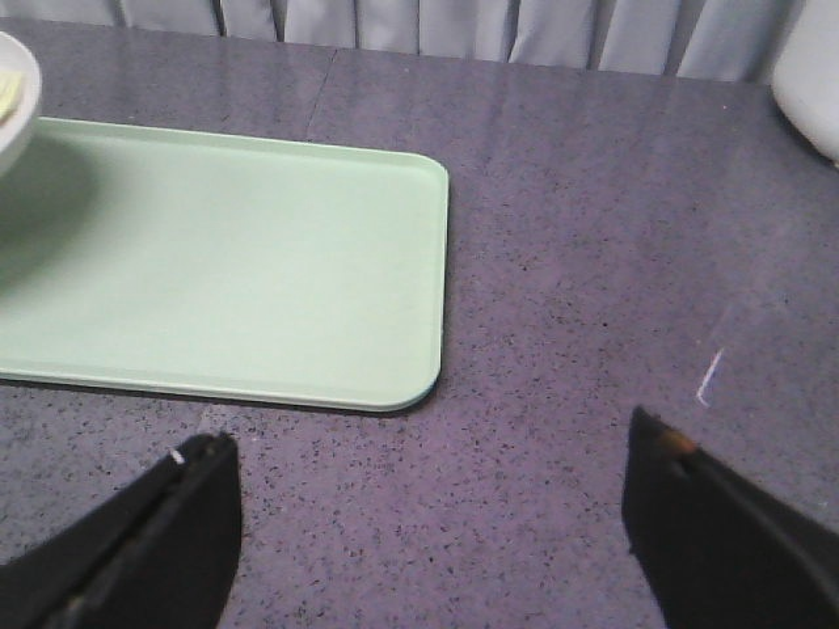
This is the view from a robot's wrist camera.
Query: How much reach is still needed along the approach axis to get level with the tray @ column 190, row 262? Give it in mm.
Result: approximately 314 mm
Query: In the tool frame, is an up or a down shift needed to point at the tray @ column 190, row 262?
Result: down
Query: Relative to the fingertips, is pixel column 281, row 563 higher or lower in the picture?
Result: lower
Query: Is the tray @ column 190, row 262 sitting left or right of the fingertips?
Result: left
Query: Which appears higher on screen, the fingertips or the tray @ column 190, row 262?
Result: the tray @ column 190, row 262
